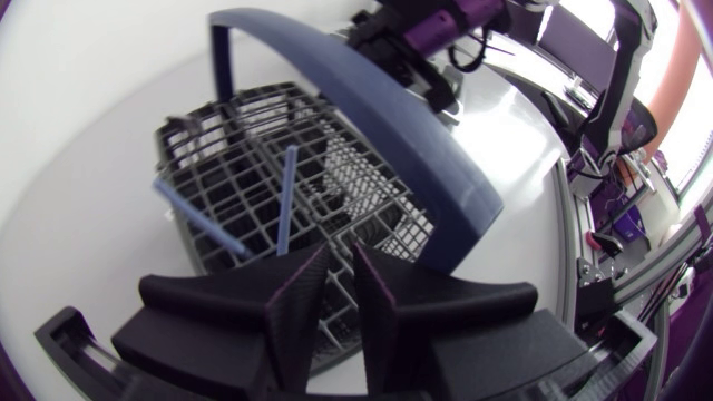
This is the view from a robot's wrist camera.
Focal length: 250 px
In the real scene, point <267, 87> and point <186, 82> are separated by 35.9cm, point to point.
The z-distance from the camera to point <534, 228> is 32.1cm.
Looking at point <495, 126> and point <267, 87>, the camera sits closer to point <267, 87>.
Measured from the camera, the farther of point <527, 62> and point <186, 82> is point <527, 62>.
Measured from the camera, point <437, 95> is 16.0cm away.
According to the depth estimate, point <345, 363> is 18.7cm from the camera.
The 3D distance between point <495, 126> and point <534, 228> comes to 26.9cm.
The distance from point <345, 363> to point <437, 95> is 23.6cm.
